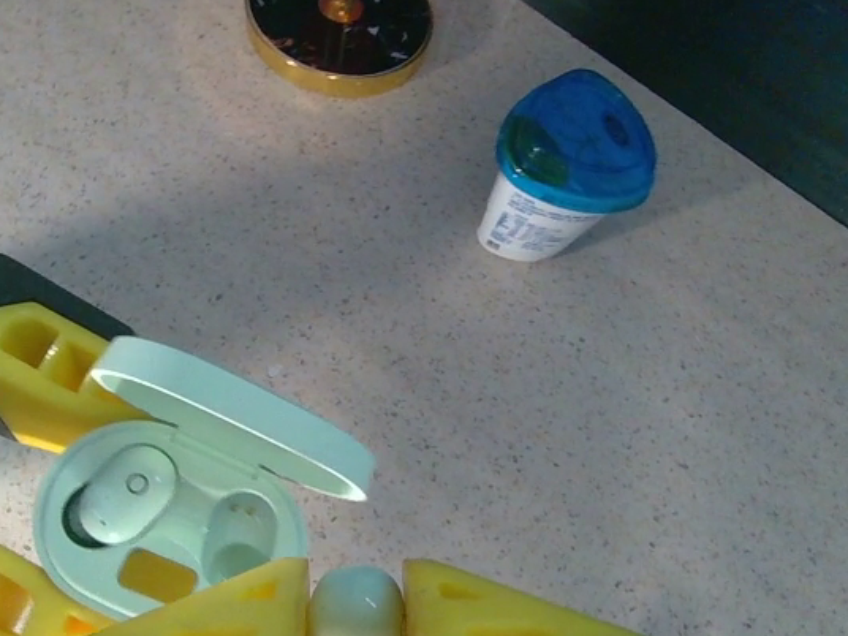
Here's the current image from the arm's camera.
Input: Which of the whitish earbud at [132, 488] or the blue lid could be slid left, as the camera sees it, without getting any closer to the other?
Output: The whitish earbud.
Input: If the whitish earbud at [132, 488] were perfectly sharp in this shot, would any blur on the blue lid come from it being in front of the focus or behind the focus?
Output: Behind the focus.
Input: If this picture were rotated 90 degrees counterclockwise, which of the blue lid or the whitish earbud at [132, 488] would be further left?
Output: The blue lid.
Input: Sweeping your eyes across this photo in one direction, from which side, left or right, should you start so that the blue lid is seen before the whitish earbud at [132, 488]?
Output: Right.
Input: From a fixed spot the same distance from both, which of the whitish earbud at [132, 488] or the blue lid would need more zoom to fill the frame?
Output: The whitish earbud.
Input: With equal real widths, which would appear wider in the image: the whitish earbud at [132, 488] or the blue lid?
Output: The whitish earbud.
